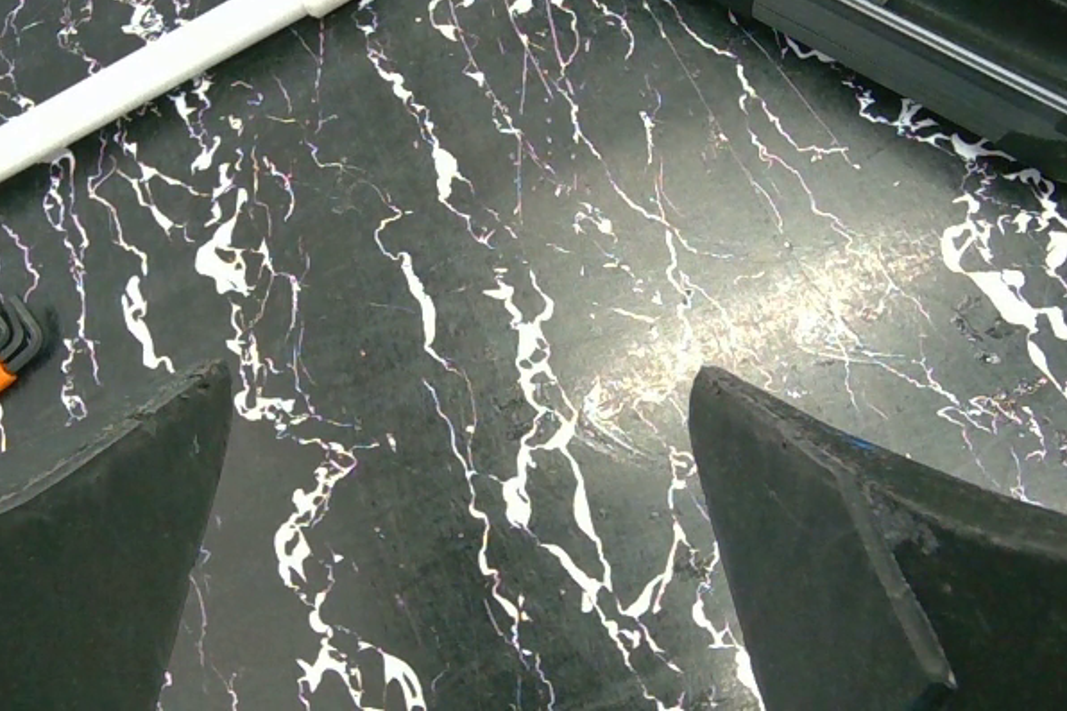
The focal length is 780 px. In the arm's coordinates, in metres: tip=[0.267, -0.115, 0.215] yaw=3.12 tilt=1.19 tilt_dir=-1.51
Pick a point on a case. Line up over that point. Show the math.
Case: pixel (1055, 29)
Going straight down, the gripper lands at: (559, 465)
Offset right in the image ≈ 0.215 m
Offset up in the image ≈ 0.173 m
Image right, in the arm's axes = (cos(yaw), sin(yaw)) = (cos(3.12), sin(3.12)) = (-1.000, 0.022)
Image up, in the arm's axes = (-sin(yaw), cos(yaw)) = (-0.022, -1.000)
Move = offset right × image right + offset up × image up = 0.215 × (-1.000, 0.022) + 0.173 × (-0.022, -1.000) = (-0.219, -0.168) m
Goal = tip + move = (0.267, -0.115) + (-0.219, -0.168) = (0.048, -0.283) m
Length of the move = √((-0.219)² + (-0.168)²) = 0.276 m
Lined up to begin with (within 0.02 m)? 0.276 ≥ 0.02, so no
